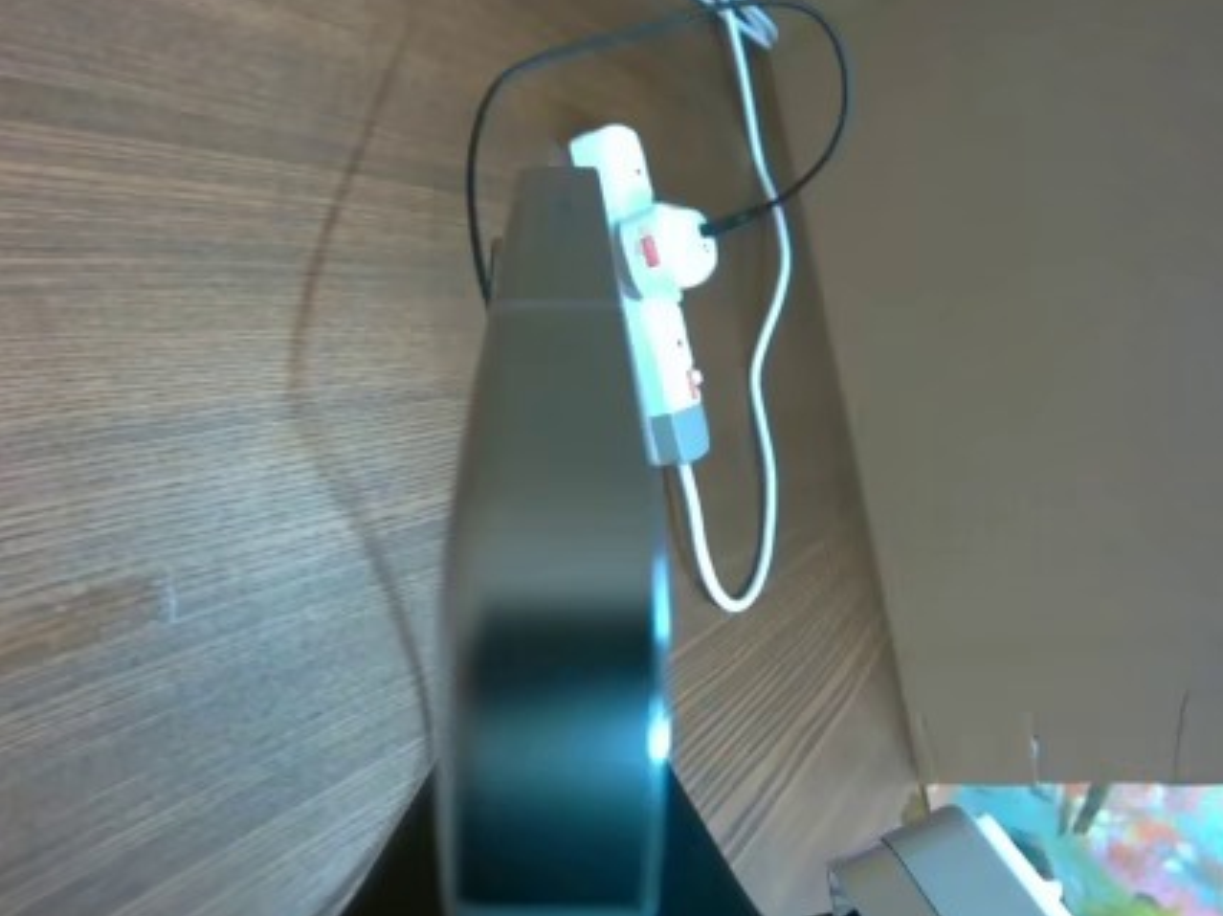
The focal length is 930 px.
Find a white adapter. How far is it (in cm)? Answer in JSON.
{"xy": [667, 256], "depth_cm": 51.8}
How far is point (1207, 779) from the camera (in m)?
0.791
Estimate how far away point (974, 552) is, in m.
0.863
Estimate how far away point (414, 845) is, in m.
0.068
